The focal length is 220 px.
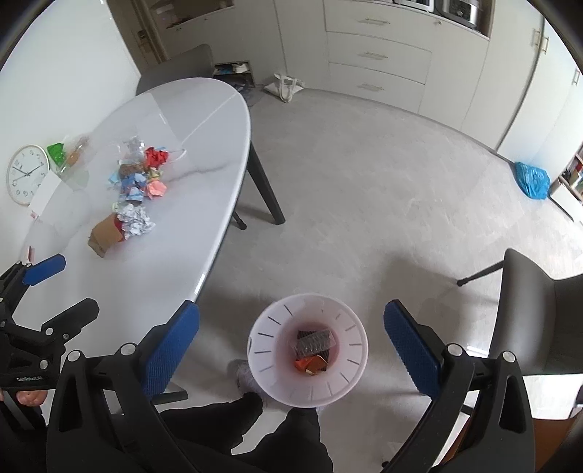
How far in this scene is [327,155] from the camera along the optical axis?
1.344 m

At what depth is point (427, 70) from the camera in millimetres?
1055

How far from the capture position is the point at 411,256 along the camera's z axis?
100.1 centimetres

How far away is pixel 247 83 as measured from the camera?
6.307 feet

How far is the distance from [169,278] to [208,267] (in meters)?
0.065

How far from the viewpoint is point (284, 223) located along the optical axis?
1.162 meters

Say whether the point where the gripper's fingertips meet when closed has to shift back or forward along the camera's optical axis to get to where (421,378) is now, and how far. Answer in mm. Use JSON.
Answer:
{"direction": "back", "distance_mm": 65}

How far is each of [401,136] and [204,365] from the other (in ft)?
6.181

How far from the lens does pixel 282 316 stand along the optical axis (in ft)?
1.760

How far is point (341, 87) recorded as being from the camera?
5.171 feet

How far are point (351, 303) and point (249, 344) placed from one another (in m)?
0.622

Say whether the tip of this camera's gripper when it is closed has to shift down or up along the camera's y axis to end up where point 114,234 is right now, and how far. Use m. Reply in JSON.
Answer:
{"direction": "up", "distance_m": 0.044}

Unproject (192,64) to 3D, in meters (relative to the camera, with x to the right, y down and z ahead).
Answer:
(-0.443, -0.781, 0.703)

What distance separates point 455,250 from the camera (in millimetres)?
978

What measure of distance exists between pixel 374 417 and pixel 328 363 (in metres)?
0.509

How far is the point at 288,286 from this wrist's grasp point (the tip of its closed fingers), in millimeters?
903

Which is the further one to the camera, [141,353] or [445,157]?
[445,157]

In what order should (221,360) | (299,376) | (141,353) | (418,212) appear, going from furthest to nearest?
(418,212) → (221,360) → (299,376) → (141,353)

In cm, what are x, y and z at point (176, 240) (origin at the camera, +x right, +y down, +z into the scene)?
(-17.3, 0.2, 30.9)

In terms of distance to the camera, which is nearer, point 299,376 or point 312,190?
point 299,376

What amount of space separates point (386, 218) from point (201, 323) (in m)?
1.077

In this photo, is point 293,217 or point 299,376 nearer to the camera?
point 299,376

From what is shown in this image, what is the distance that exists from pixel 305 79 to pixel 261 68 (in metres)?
0.469

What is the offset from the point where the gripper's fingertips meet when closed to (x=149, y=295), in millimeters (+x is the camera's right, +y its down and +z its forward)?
(-209, 46, 145)

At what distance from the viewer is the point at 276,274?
104.7 cm

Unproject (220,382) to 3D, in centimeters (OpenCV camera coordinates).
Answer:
(-32.4, 66.3, 84.2)

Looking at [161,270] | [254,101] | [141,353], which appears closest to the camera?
[141,353]
